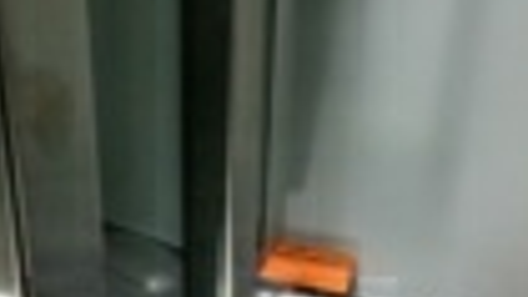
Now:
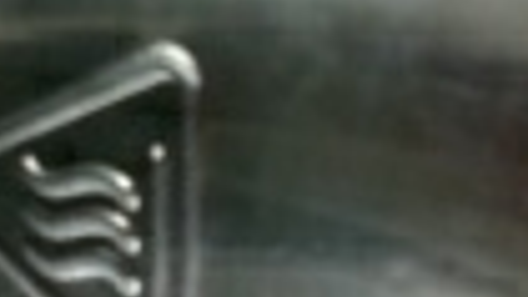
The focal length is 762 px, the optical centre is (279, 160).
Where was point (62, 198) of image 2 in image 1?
out of view
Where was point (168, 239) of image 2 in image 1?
out of view
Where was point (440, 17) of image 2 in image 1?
out of view
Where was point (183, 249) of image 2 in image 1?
out of view
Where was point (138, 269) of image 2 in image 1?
out of view
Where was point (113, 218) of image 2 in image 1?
out of view
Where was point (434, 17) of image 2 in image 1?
out of view
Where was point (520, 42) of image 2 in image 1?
out of view
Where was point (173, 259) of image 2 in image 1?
out of view
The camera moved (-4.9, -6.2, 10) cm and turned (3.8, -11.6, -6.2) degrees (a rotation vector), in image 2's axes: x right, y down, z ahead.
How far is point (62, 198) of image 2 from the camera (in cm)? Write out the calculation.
Same point in image 1: out of view, so can't triangulate
Depth by eye ≈ 6.5 cm
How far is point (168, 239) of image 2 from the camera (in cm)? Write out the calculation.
Same point in image 1: out of view, so can't triangulate
Depth by eye ≈ 6.2 cm
